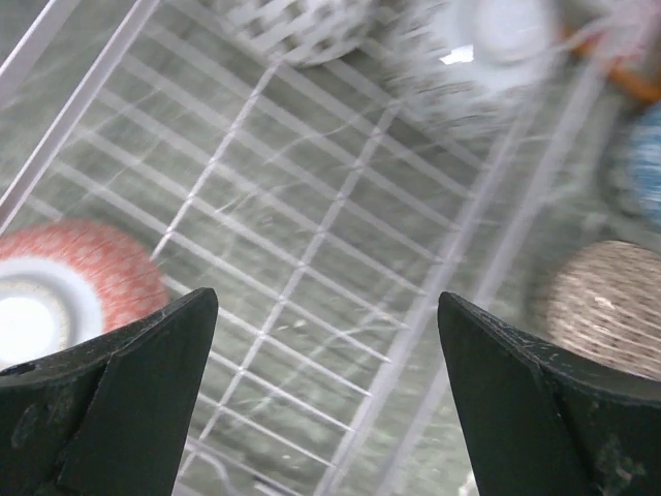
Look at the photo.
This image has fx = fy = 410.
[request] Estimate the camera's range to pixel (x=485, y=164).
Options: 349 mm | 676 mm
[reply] 349 mm
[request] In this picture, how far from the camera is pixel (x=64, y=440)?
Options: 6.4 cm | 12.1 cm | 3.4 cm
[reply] 6.4 cm
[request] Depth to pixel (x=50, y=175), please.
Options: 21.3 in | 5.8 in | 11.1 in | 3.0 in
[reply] 11.1 in
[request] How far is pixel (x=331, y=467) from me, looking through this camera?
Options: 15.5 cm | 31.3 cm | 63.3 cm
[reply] 31.3 cm
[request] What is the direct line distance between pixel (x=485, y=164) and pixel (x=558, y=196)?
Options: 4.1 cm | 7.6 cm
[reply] 7.6 cm
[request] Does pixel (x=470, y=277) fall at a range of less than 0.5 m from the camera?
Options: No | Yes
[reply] Yes
